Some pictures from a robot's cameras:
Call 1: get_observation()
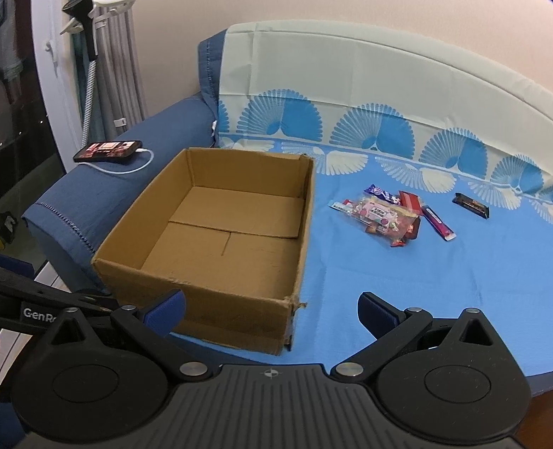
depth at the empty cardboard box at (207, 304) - 28.1 centimetres
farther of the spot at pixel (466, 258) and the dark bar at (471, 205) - the dark bar at (471, 205)
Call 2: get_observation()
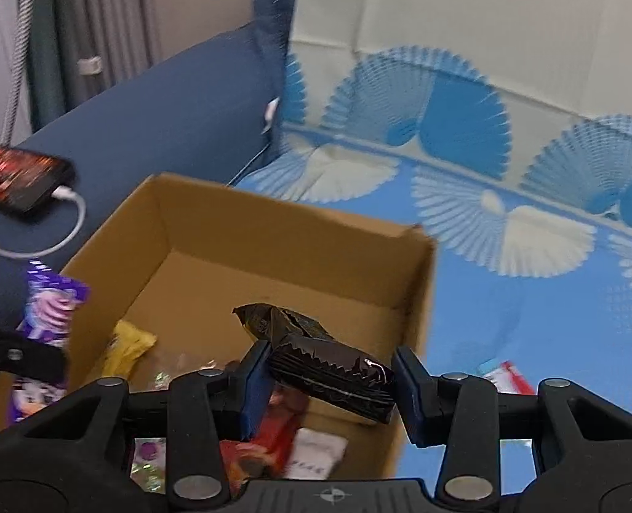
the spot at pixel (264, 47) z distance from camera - 61.9 centimetres
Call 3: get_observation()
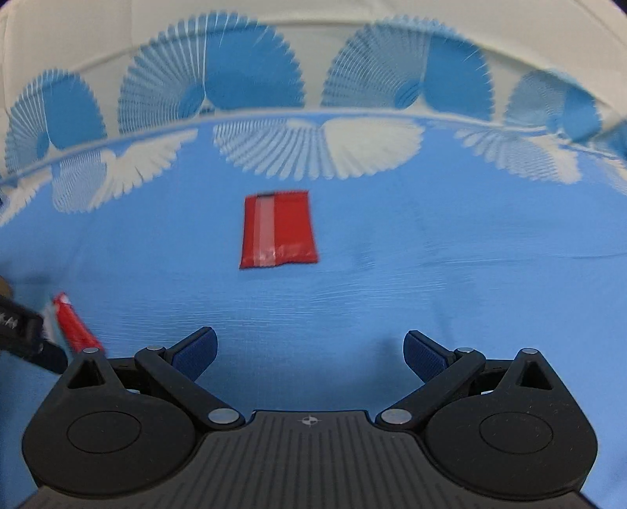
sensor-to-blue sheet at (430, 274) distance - 19.0 centimetres
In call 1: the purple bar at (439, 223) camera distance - 57.6 centimetres
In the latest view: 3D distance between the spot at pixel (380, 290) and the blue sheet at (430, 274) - 3.9 centimetres
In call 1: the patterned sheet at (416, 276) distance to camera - 46.6 centimetres
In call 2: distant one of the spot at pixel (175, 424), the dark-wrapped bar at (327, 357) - the dark-wrapped bar at (327, 357)
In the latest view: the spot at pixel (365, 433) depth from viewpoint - 5.2 centimetres
